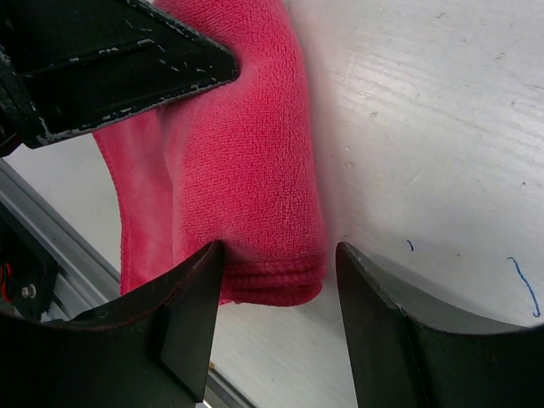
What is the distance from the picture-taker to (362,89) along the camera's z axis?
16.2 centimetres

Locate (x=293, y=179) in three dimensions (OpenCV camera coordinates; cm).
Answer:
(0.9, -1.0, 14.6)

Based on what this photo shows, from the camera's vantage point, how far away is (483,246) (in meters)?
0.136

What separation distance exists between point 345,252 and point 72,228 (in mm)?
267

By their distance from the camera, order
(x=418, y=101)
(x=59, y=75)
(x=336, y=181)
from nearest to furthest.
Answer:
(x=59, y=75)
(x=418, y=101)
(x=336, y=181)

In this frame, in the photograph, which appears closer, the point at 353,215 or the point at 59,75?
the point at 59,75

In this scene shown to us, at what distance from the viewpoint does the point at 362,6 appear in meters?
0.161

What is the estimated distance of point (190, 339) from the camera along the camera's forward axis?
100 millimetres

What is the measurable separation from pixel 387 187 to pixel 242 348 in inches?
4.97

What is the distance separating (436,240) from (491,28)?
0.284 ft

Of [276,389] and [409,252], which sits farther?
[276,389]

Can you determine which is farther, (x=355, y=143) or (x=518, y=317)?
(x=355, y=143)

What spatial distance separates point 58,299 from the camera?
0.324 metres

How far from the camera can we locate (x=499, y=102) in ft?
0.434

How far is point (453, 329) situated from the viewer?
2.28 inches

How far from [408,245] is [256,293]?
70 mm

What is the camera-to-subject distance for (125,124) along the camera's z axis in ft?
0.661

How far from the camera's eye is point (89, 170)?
0.291 meters

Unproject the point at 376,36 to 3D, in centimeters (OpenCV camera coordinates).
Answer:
(4.8, -7.6, 15.8)

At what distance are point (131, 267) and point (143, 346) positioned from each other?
0.550ft

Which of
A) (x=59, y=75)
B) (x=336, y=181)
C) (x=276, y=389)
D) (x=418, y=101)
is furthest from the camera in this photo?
(x=276, y=389)

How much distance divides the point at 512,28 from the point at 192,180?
0.456 feet

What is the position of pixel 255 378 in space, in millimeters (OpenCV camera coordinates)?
(-9, 101, 201)
